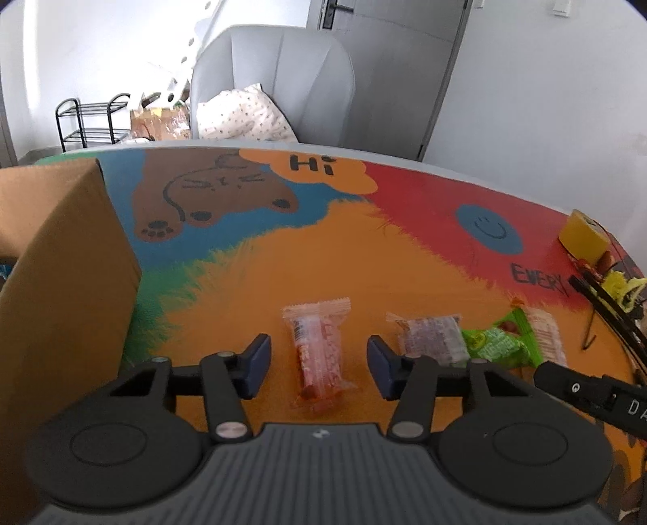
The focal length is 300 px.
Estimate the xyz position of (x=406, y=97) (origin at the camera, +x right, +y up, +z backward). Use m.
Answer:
(0.519, 1.039, -1.529)

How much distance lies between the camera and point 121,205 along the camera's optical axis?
0.773 feet

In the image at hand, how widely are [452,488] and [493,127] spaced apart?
4.664 ft

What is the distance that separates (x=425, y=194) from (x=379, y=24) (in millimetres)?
1548

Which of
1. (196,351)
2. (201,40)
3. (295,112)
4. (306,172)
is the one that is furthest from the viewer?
(201,40)

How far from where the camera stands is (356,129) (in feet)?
5.587

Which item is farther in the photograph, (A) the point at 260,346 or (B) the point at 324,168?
(B) the point at 324,168

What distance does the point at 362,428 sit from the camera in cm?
6.0

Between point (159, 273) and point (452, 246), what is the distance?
25.1 cm

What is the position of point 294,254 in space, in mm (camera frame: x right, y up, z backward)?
(-19, 12, -224)

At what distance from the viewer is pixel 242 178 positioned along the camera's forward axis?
29.0cm

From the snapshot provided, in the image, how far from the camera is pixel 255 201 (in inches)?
10.44

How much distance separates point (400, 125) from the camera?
1667 mm

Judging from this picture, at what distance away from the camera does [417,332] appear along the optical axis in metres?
0.164

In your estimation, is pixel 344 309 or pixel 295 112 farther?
pixel 295 112

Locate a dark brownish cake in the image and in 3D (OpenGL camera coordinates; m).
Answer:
[433, 337], at (0.064, -0.038, -0.159)

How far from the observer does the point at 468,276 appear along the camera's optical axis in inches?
9.47

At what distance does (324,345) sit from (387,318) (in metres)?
0.059
